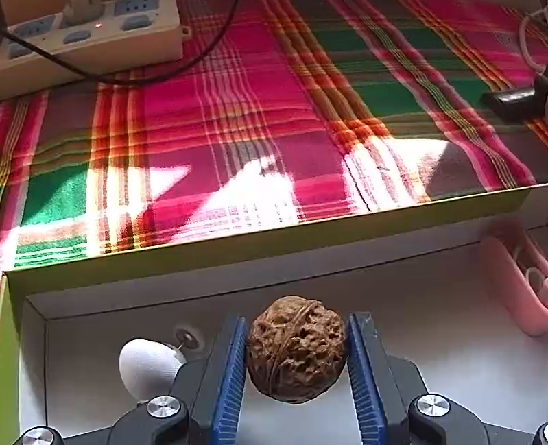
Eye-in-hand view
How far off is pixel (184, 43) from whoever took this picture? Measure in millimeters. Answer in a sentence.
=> Pixel (184, 43) has a depth from the camera of 278 mm.
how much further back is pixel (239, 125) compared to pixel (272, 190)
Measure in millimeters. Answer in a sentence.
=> Subtracting the depth of pixel (272, 190) from that of pixel (239, 125) gives 29 mm.
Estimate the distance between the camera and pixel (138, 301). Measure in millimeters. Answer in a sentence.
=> The distance between the camera and pixel (138, 301) comes out to 146 mm.
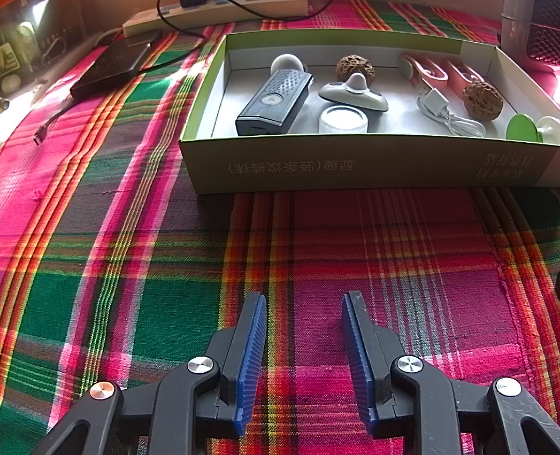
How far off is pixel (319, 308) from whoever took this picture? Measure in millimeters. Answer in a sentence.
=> Pixel (319, 308) has a depth from the camera of 128 mm.
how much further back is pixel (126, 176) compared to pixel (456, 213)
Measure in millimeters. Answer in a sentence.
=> Subtracting the depth of pixel (456, 213) from that of pixel (126, 176) gives 35 mm.
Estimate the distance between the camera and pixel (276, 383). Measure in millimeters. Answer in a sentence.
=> The distance between the camera and pixel (276, 383) comes out to 111 mm.
